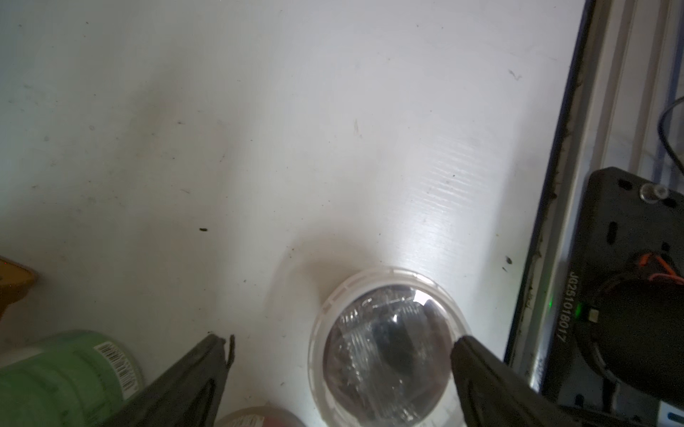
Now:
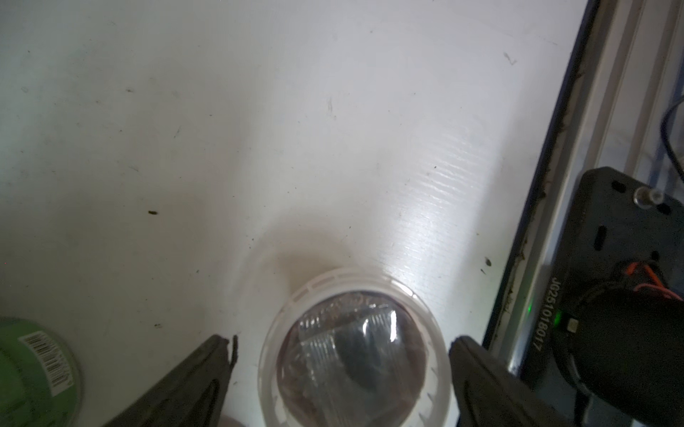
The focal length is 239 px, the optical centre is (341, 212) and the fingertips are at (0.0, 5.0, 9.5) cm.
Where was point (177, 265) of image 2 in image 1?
[226, 276]
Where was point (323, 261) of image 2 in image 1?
[354, 266]
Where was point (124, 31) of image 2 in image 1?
[175, 72]
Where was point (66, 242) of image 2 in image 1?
[128, 259]
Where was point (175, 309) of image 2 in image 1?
[224, 316]
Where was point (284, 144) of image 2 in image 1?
[317, 162]
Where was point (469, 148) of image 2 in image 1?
[483, 156]
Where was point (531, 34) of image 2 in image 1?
[532, 51]
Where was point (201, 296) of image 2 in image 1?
[247, 303]
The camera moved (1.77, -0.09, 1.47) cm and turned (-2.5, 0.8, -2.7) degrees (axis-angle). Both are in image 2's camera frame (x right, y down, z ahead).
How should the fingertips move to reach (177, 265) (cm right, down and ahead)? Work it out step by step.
In image 1: (226, 276)
Lens distortion: small
Corrected for the turn = (226, 276) rotated by (2.5, -0.8, 2.7) degrees = (220, 260)
Disparity in x = 220 - 177 = 43 px
Pixels from centre = 220 - 341 = -121 px
Depth = (focal length * move right - pixels from centre * move ahead) / disparity = (239 * 1.77 - (-121) * 1.47) / 43 = (423.03 - (-177.87)) / 43 = 600.9 / 43 = 14.0 cm
Right of the camera: about -9.6 cm
Down from the camera: about 2.9 cm
From the fingertips = (right, down, depth) - fingertips = (-9.6, 2.9, 14.0) - (0.0, 5.0, 9.5) = (-9.6, -2.1, 4.5) cm
Between the fingers? no
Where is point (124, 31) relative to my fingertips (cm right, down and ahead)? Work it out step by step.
In image 1: (175, 72)
Lens distortion: small
Corrected for the turn = (175, 72) rotated by (2.5, -0.8, 2.7) degrees = (173, 48)
Disparity in x = 173 - 124 = 49 px
Pixels from centre = 173 - 341 = -168 px
Depth = (focal length * move right - pixels from centre * move ahead) / disparity = (239 * 1.77 - (-168) * 1.47) / 49 = (423.03 - (-246.96)) / 49 = 669.99 / 49 = 13.7 cm
Right of the camera: about -12.4 cm
Down from the camera: about -9.8 cm
From the fingertips = (right, down, depth) - fingertips = (-12.4, -9.8, 13.7) - (0.0, 5.0, 9.5) = (-12.4, -14.8, 4.2) cm
Between the fingers? no
